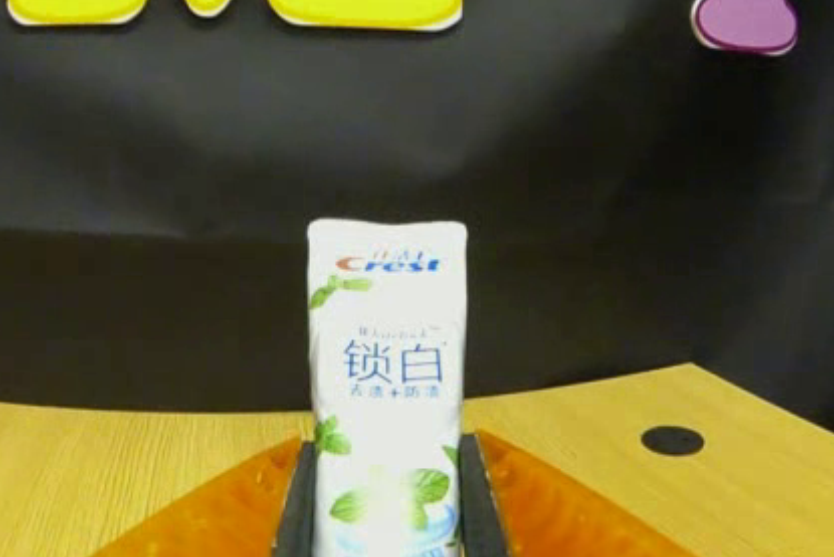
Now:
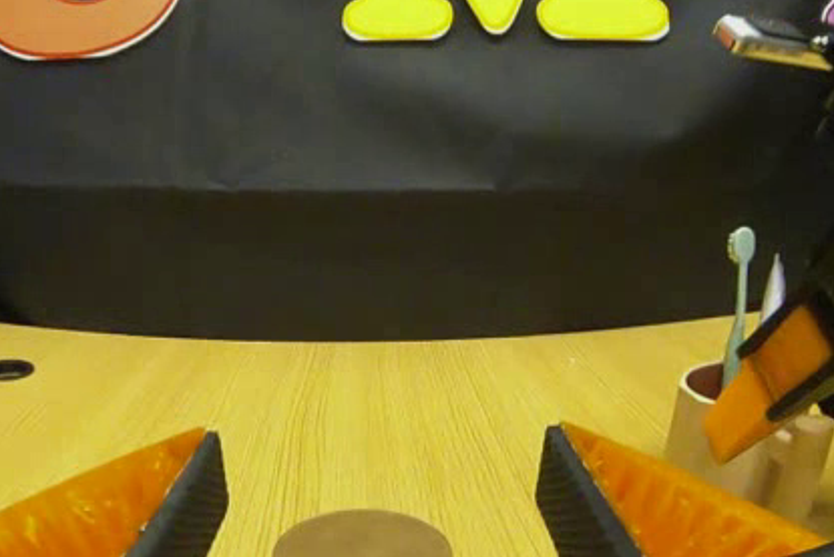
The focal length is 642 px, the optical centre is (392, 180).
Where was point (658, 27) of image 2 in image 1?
[445, 12]
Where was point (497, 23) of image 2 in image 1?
[209, 1]
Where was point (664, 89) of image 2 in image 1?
[446, 102]
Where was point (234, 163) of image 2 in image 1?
out of view
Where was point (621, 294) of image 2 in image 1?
hidden
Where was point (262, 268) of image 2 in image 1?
out of view
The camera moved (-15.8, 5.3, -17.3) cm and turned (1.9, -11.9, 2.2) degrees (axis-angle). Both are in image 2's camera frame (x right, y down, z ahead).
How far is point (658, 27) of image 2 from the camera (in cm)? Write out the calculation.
In image 1: (445, 12)
Lens distortion: too large to triangulate
Depth by eye ≈ 66.0 cm
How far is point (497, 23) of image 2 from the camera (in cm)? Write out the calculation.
In image 1: (209, 1)
Lens distortion: too large to triangulate
Depth by eye ≈ 64.6 cm
